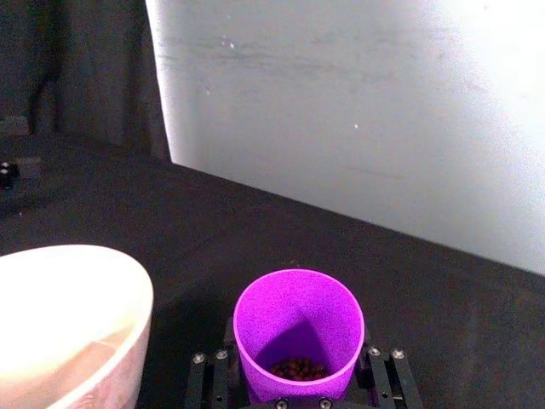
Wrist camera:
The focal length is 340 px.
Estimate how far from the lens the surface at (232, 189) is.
19.2 inches

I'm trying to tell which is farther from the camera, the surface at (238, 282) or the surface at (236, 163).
The surface at (236, 163)

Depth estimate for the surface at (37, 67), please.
28.5 inches

